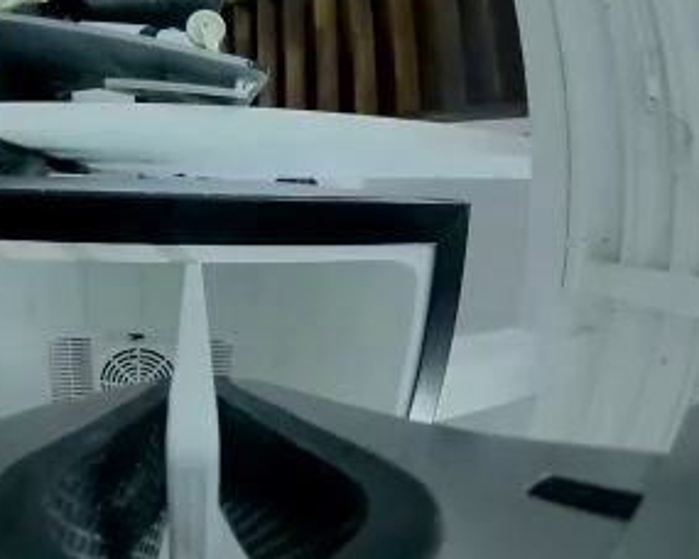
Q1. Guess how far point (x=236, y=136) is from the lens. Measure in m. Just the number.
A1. 1.225

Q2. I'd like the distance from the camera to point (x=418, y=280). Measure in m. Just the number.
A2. 0.206

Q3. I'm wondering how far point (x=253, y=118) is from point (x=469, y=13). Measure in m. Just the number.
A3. 1.627

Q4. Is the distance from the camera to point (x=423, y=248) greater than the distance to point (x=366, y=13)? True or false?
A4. False.

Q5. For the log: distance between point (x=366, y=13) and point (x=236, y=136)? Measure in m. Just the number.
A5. 1.718

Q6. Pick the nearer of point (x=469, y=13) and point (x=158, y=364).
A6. point (x=158, y=364)

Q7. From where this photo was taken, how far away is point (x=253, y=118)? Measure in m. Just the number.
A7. 1.192

